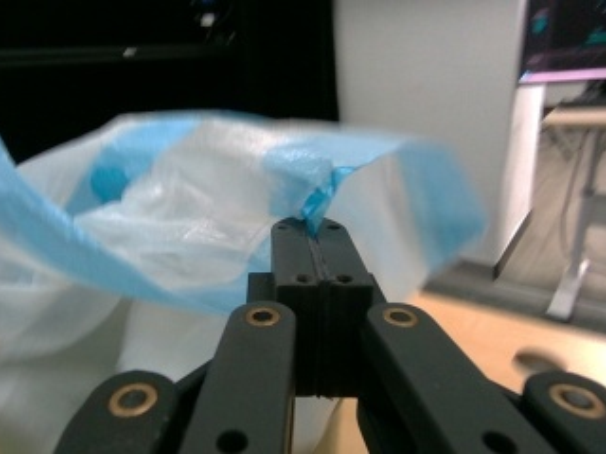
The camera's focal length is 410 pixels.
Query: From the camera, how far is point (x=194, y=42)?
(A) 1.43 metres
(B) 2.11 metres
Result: (A) 1.43 metres
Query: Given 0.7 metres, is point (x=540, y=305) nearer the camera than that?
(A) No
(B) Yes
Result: (A) No
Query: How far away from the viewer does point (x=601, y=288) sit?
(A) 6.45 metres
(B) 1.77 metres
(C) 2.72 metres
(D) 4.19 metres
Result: (B) 1.77 metres
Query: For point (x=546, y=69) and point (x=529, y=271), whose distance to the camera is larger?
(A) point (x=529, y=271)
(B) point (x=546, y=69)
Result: (A) point (x=529, y=271)
